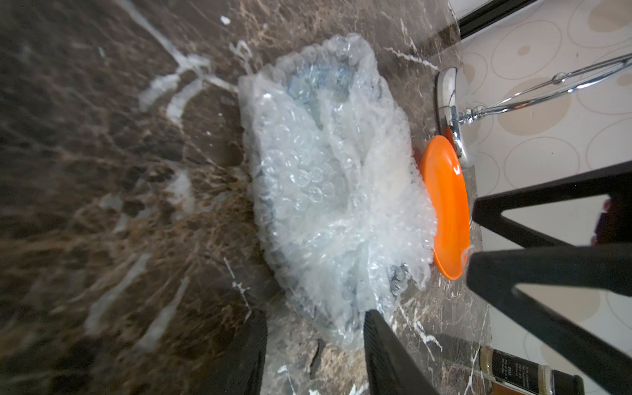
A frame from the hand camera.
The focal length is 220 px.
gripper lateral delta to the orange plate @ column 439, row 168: 15.3 cm to the right
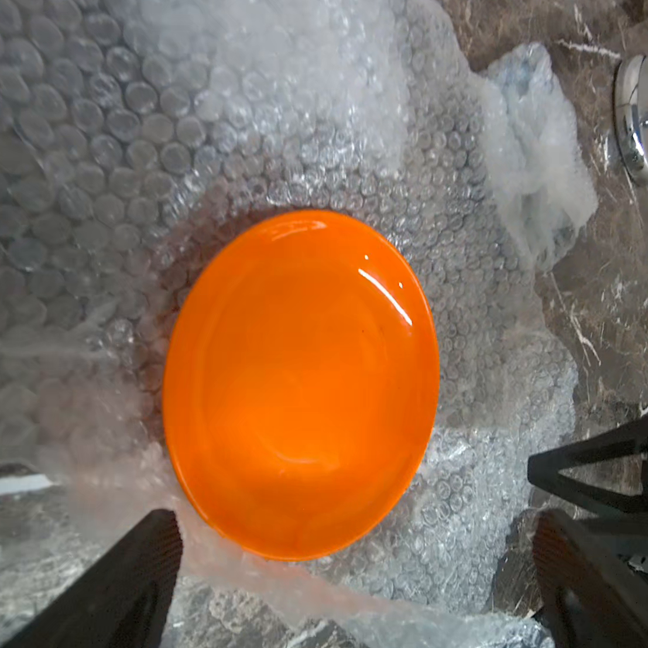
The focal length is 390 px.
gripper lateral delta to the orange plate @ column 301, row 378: 2.5 cm to the left
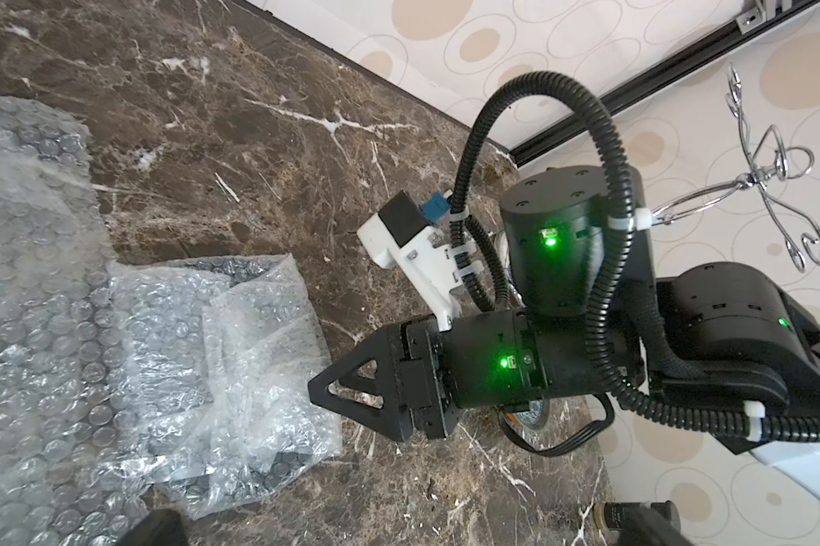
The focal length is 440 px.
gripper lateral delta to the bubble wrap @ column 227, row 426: 10.3 cm to the left
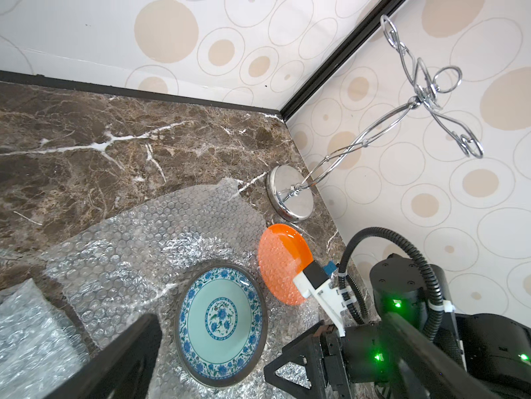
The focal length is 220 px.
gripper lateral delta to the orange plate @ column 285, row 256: 3.6 cm to the right
